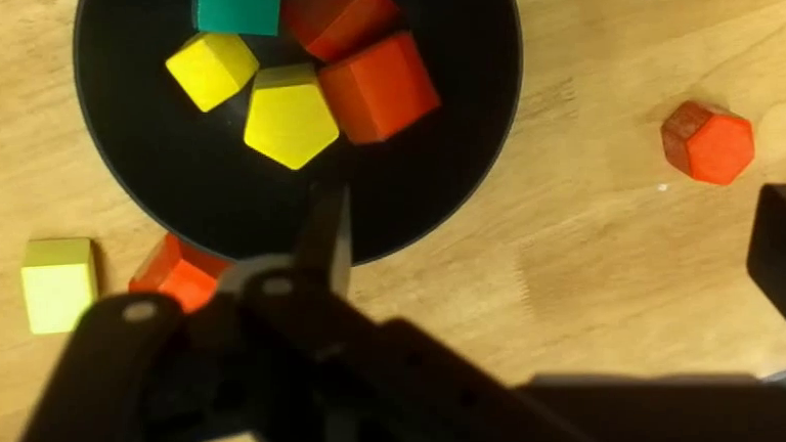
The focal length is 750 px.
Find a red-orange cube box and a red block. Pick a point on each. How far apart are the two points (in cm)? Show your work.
Red-orange cube box: at (181, 270), depth ≈ 34.2 cm
Red block: at (377, 86), depth ≈ 32.4 cm
Difference across the image ≈ 12.2 cm
Depth difference = 34.2 − 32.4 = 1.8 cm
Total distance = √(difference across the image² + depth difference²) = √(12.2² + 1.8²) = 12.3 cm
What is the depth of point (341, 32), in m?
0.31
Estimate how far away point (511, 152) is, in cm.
38.4
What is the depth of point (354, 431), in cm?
9.5
